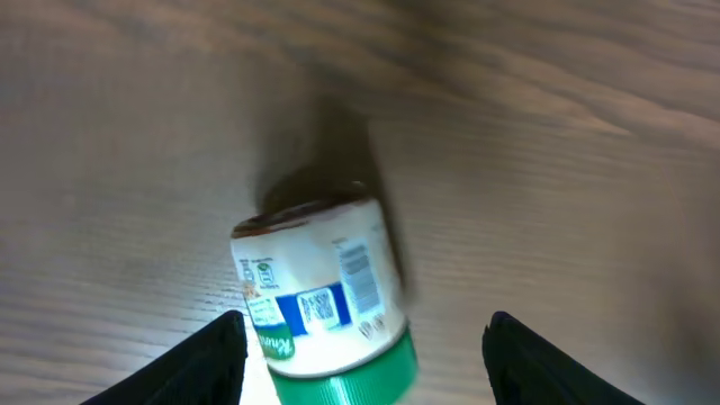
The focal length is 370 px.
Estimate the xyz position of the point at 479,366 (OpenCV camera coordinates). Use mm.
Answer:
(69, 98, 219)

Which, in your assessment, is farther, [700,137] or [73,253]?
[700,137]

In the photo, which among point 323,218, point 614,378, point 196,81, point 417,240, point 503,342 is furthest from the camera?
point 614,378

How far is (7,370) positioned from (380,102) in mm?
233

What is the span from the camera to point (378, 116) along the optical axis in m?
0.196

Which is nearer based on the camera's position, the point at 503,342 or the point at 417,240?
the point at 503,342

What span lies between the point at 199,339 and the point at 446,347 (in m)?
0.169

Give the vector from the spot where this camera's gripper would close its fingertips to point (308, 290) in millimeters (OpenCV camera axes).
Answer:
(-19, -2, 38)

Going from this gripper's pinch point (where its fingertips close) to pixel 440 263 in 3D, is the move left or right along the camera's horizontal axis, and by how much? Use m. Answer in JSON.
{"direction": "right", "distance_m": 0.044}

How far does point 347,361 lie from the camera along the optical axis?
0.136m

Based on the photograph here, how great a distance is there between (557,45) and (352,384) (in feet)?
0.678

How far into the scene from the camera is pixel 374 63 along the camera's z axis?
0.193 m

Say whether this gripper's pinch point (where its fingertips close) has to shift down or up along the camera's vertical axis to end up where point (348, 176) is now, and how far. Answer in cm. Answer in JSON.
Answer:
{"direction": "up", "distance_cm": 4.8}

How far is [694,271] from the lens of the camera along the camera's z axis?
0.233m

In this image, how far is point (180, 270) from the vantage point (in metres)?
0.189

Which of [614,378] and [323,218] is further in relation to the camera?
[614,378]

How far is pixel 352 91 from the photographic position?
0.193 metres

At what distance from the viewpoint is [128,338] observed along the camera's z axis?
0.618ft

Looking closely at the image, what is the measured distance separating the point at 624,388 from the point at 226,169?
11.06 inches

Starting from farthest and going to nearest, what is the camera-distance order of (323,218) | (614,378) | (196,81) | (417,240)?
(614,378) > (417,240) > (196,81) > (323,218)

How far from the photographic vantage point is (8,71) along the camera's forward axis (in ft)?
0.556

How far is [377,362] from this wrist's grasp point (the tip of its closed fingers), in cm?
5.2

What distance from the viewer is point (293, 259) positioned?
13.2 cm

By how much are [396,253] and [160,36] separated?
6.43 inches

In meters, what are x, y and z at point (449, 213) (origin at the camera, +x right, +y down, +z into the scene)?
(0.048, 0.006, 0.207)

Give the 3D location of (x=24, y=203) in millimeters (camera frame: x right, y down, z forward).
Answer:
(-166, 0, 176)

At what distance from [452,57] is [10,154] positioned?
226mm
